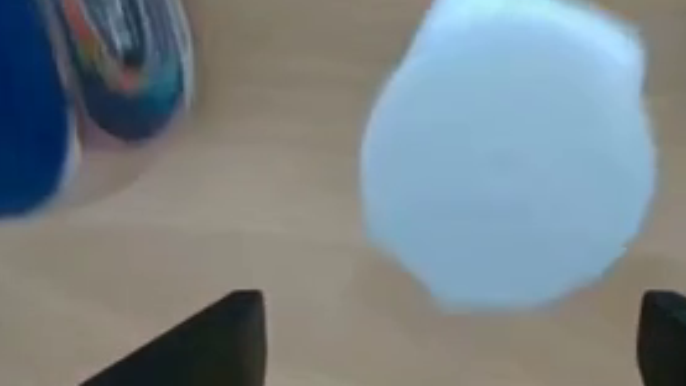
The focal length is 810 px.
Q: Depth to pixel (372, 357), please.
A: I'd say 20.3 centimeters.
Q: Please report the distance between the lens and pixel (6, 384).
A: Looks like 22.2 centimeters.
Q: Now find how far pixel (372, 357) is from pixel (659, 216).
A: It's about 7.8 centimeters.
Q: Length of the straight line joining pixel (6, 384) and pixel (459, 355)?
A: It's about 12.2 centimeters.
Q: Tell me the distance from the viewpoint to pixel (308, 280).
A: 20.3 centimeters from the camera.
Q: Quick one: depth of pixel (526, 33)?
A: I'd estimate 10.1 centimeters.
Q: How far apart are pixel (526, 33) and pixel (357, 129) in real space, point to point?
A: Around 9.5 centimeters, point to point.
